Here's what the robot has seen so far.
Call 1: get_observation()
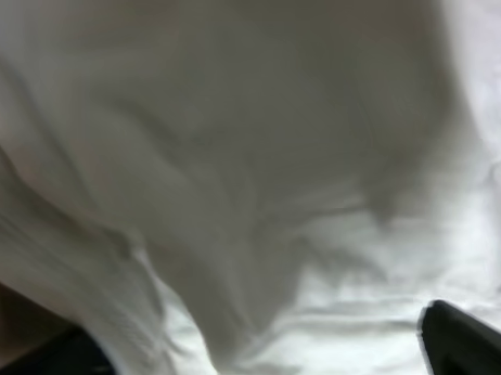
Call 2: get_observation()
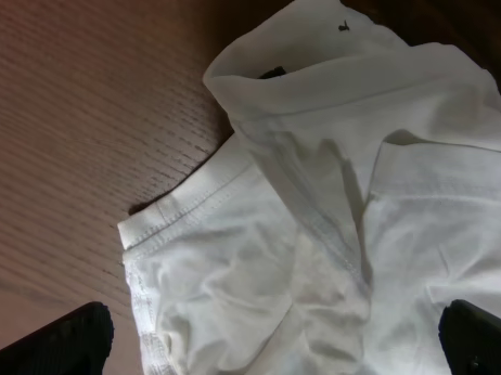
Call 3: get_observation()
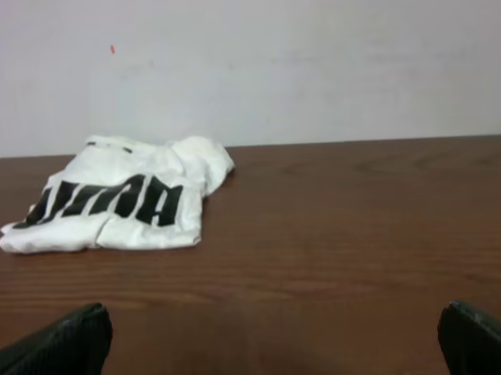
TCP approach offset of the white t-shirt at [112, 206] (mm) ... 279
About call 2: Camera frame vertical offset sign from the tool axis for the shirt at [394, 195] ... up
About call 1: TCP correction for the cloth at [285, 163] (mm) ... right: 3 and up: 37
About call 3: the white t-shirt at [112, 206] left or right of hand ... left
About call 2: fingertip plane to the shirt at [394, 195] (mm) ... 54
